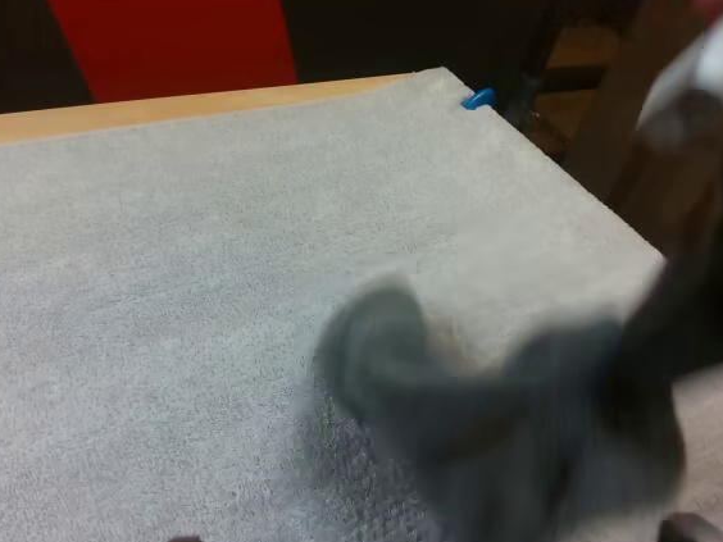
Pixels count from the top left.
<question>Of the two, point (623,238) and point (8,95), which is closest to the camera?</question>
<answer>Point (623,238).</answer>
<question>Point (49,72) or point (403,517), farther from camera?</question>
<answer>Point (49,72).</answer>
<question>Which is further into the scene, point (250,39) or point (442,323)?</question>
<answer>Point (250,39).</answer>
<question>Estimate the distance that separates point (250,39) and point (442,323). No need to be exact.</question>
<answer>About 72 centimeters.</answer>
<question>Camera-to-point (481,368) range? No need to be exact.</question>
<answer>About 52 centimeters.</answer>
<question>how far away is point (623,238) from point (49,72)
No need to be exact.</question>
<answer>About 74 centimeters.</answer>
